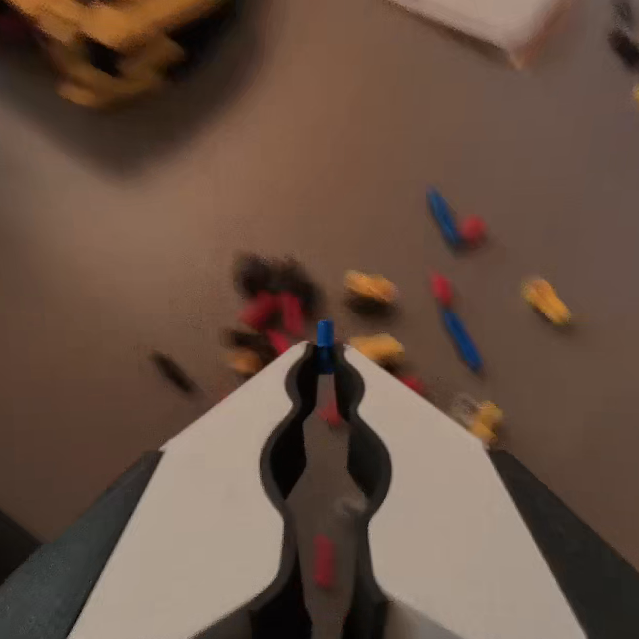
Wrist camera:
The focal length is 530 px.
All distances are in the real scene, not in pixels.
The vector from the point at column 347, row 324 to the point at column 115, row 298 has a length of 9.0 cm.
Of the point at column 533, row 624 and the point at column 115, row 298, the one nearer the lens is the point at column 533, row 624.
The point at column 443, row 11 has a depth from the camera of 26.7 cm.
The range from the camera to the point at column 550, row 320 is 20.6 cm.
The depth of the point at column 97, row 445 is 18.7 cm.
